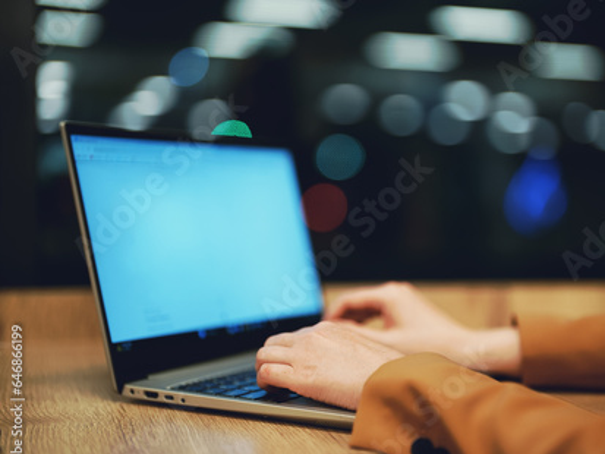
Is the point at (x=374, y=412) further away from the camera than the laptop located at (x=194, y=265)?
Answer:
no
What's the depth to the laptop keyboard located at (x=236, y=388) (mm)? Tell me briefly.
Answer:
Roughly 662 mm.
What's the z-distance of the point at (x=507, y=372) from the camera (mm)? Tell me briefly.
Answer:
That's 791 mm.
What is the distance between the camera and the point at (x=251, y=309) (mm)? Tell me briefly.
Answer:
About 790 mm.
